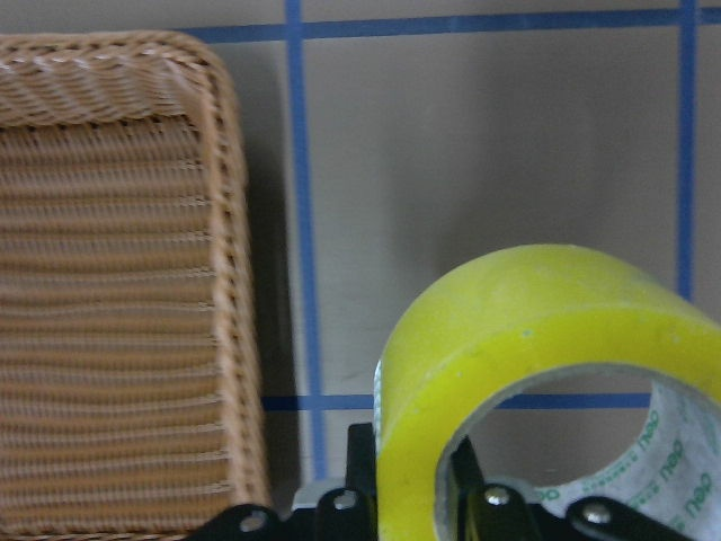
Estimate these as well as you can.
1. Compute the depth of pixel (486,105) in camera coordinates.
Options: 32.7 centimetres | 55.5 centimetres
32.7 centimetres
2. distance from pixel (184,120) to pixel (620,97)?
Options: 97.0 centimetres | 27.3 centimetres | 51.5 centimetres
27.3 centimetres
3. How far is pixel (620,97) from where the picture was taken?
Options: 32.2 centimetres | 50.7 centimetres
32.2 centimetres
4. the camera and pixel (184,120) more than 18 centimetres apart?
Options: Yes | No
Yes
